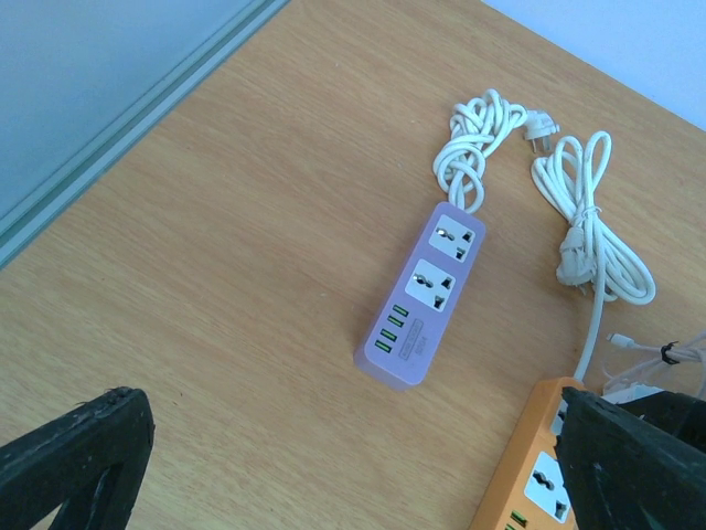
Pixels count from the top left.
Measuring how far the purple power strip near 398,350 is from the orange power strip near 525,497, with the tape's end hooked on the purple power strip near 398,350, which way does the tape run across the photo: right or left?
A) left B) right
B)

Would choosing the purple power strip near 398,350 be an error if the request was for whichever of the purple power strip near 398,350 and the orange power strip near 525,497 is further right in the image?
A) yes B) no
A)

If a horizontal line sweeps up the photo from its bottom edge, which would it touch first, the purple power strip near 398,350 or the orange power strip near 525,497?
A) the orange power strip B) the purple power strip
A)

